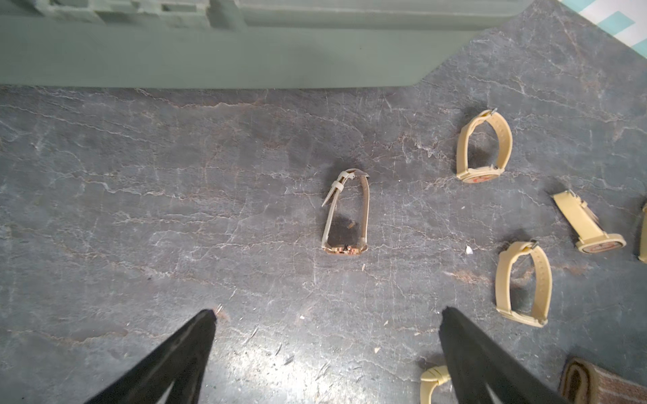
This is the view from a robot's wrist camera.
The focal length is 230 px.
Query: Suppose the watch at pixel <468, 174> is slid to the left in the camera's view while the gripper stays still. Relative to the gripper, is the watch moving toward it or away from it?
1. toward it 2. away from it
Result: 1
Query: To tap the watch on the edge farthest from the gripper, which edge should the gripper aim for, left or right as seen by the camera?
1. right 2. left
Result: 1
Query: Which vertical rule-of-thirds line is the striped cloth at pixel <587, 384> farther from: right or left?
1. right 2. left
Result: 2
Query: To centre the striped cloth at pixel <587, 384> in the next shot, should the wrist yaw left or right?
1. right 2. left
Result: 1
